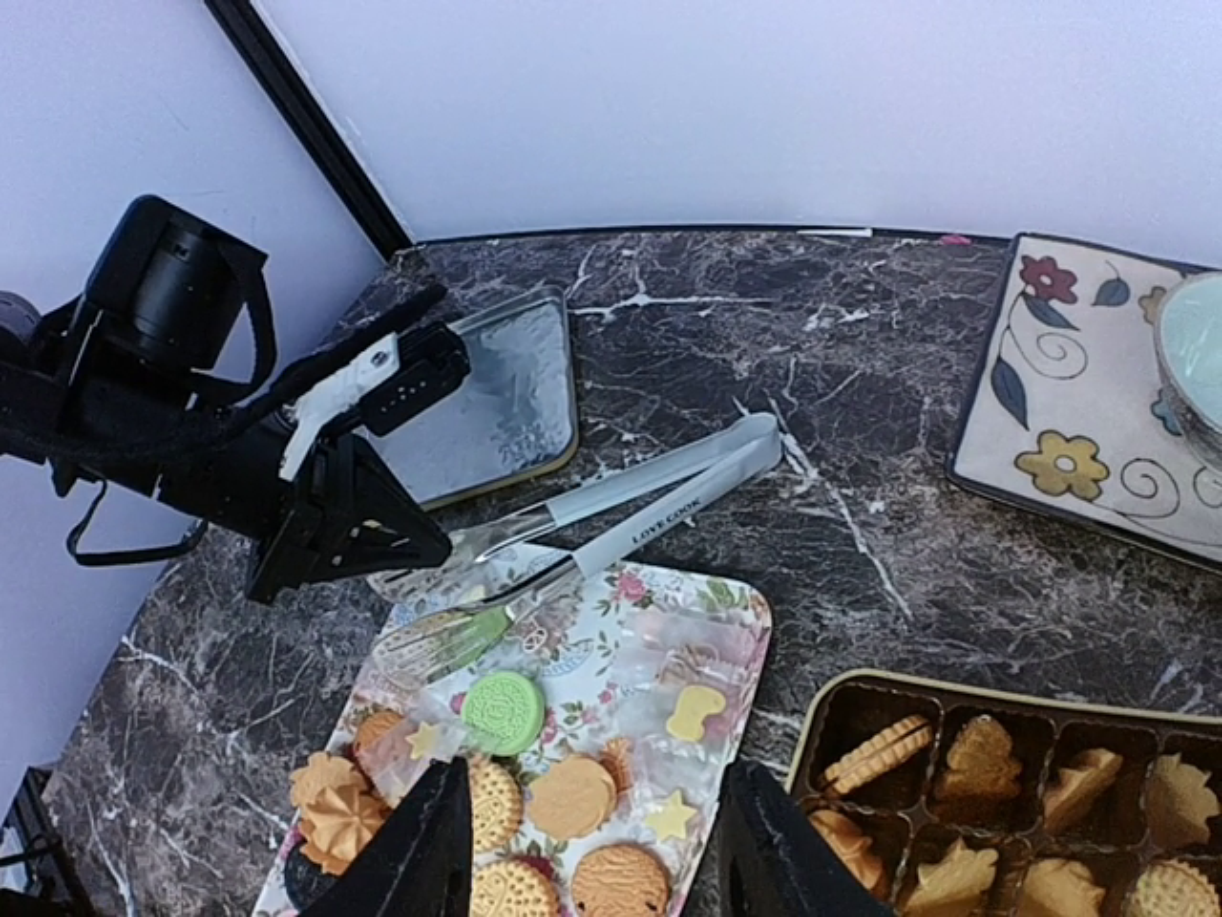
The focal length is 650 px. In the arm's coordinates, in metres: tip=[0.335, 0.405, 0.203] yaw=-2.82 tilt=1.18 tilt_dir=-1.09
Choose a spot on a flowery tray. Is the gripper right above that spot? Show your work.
Flowery tray: at (600, 644)
Going straight down, the gripper lands at: (757, 864)
Offset right in the image: about -0.067 m
Offset up in the image: about 0.114 m
Image right, in the arm's axes = (cos(yaw), sin(yaw)) = (cos(-2.82), sin(-2.82)) = (-0.949, -0.316)
Image up, in the arm's axes = (-sin(yaw), cos(yaw)) = (0.316, -0.949)
Move = offset right * image right + offset up * image up = -0.067 * (-0.949, -0.316) + 0.114 * (0.316, -0.949) = (0.100, -0.087) m
Goal = tip + move = (0.335, 0.405) + (0.100, -0.087) = (0.435, 0.318) m
Length of the move = sqrt(0.100^2 + (-0.087)^2) = 0.133 m
Lined up (within 0.02 m)? 0.133 >= 0.02, so no
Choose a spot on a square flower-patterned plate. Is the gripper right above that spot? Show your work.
Square flower-patterned plate: at (1072, 438)
Going straight down, the gripper lands at: (757, 864)
Offset right in the image: about 0.193 m
Offset up in the image: about 0.164 m
Image right, in the arm's axes = (cos(yaw), sin(yaw)) = (cos(-2.82), sin(-2.82)) = (-0.949, -0.316)
Image up, in the arm's axes = (-sin(yaw), cos(yaw)) = (0.316, -0.949)
Move = offset right * image right + offset up * image up = 0.193 * (-0.949, -0.316) + 0.164 * (0.316, -0.949) = (-0.131, -0.217) m
Goal = tip + move = (0.335, 0.405) + (-0.131, -0.217) = (0.204, 0.188) m
Length of the move = sqrt((-0.131)^2 + (-0.217)^2) = 0.253 m
Lined up (within 0.02 m)? 0.253 >= 0.02, so no
